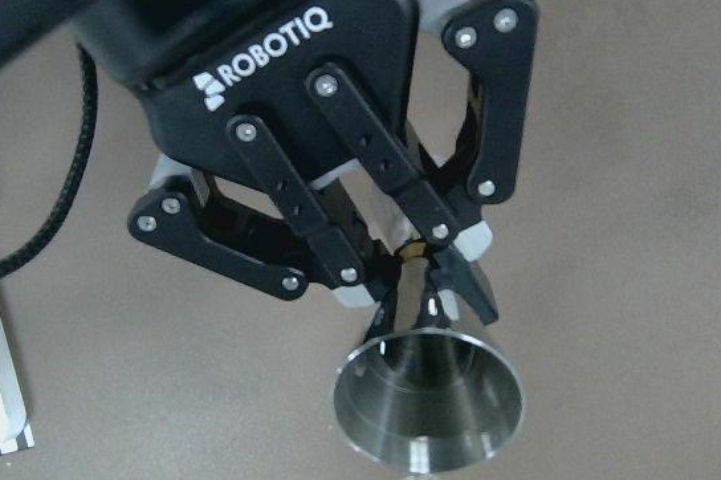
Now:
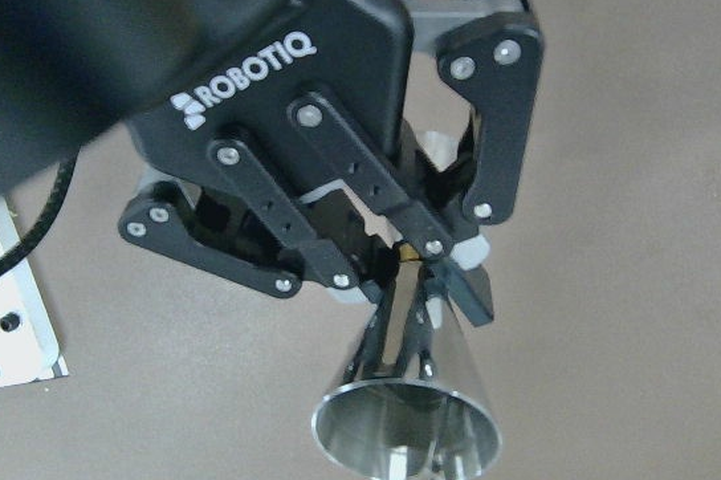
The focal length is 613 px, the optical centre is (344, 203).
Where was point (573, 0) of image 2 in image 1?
[539, 43]
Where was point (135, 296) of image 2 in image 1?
[114, 351]
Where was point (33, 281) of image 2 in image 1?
[6, 341]
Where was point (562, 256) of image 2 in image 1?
[548, 284]
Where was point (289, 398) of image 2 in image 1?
[274, 456]
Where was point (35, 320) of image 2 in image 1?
[3, 382]
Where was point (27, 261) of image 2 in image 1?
[0, 320]
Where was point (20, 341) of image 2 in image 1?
out of view
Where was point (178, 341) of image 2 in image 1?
[157, 399]
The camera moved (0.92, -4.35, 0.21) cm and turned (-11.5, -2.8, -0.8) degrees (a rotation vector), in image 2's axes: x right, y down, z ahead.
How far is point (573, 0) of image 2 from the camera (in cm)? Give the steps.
In image 1: (539, 43)
Lens distortion: small
Without the rotation = (539, 43) rotated by (11.5, 2.8, 0.8) degrees = (593, -99)
Disparity in y = -99 - 0 = -99 px
Pixels from centre = -99 - 203 = -302 px
Depth = (focal length · move down - pixels from centre · move ahead) / disparity = (613 · (-4.35) - (-302) · 0.21) / (-99) = (-2666.55 - (-63.42)) / (-99) = -2603.13 / (-99) = 26.3 cm
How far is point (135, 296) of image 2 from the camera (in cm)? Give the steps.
In image 1: (114, 351)
Lens distortion: small
Without the rotation = (114, 351) rotated by (11.5, 2.8, 0.8) degrees = (152, 221)
Disparity in y = 221 - 296 = -75 px
Pixels from centre = 221 - 203 = 18 px
Depth = (focal length · move down - pixels from centre · move ahead) / disparity = (613 · (-4.35) - 18 · 0.21) / (-75) = (-2666.55 - 3.78) / (-75) = -2670.33 / (-75) = 35.6 cm
